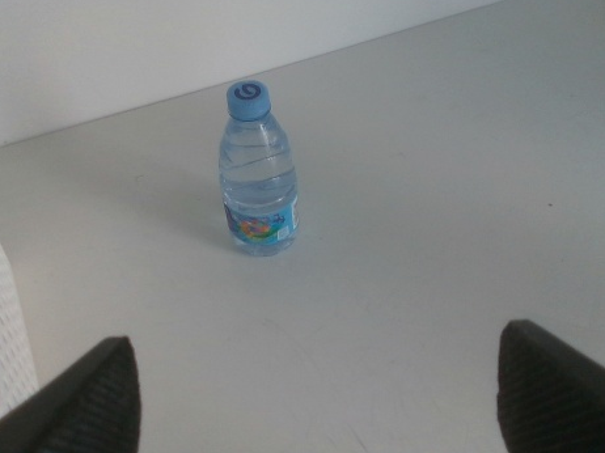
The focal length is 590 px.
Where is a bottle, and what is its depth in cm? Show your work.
Position in the image: (257, 170)
Edges: (220, 173), (292, 163)
Size in the image = √((292 - 220)² + (173 - 163)²) = 73 px
Real size ≈ 5.9 cm
Distance = focal length · real size / size in the image = 590 · 5.9 / 73 = 47.7 cm
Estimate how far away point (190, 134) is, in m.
0.647
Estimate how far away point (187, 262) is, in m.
0.524
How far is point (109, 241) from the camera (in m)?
0.545
